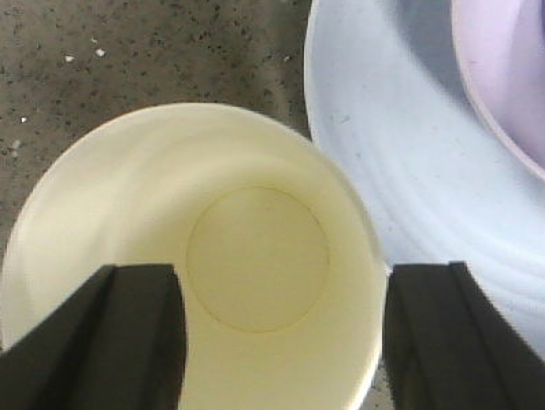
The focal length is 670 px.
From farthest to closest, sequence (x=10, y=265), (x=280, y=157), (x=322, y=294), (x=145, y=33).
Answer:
(x=145, y=33) → (x=322, y=294) → (x=280, y=157) → (x=10, y=265)

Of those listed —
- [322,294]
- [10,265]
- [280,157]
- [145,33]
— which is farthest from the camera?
[145,33]

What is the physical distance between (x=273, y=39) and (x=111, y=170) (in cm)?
12.3

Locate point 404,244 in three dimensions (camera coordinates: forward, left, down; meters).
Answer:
(0.260, -0.050, 0.015)

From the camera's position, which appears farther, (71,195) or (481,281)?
(481,281)

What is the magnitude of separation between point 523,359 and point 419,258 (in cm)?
17.6

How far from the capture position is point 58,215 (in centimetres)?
17.6

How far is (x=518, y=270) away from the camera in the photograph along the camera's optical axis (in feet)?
0.87

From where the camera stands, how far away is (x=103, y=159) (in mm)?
177

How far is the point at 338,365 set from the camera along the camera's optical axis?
0.17 meters

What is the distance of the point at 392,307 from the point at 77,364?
46 millimetres

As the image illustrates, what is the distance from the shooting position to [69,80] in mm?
294

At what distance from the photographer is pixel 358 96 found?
0.26 metres

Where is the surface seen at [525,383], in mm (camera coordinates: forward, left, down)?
(82, -29, 21)

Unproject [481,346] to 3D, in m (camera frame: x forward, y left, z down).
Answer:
(0.090, -0.027, 0.018)

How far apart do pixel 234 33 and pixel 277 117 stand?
41mm

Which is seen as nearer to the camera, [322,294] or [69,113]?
[322,294]

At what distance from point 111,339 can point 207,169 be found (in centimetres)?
13.0

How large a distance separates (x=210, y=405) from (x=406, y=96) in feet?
0.46

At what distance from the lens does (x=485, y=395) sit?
81 millimetres

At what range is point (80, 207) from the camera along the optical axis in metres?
0.18

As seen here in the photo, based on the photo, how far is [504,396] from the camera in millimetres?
81

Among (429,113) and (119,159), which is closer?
(119,159)
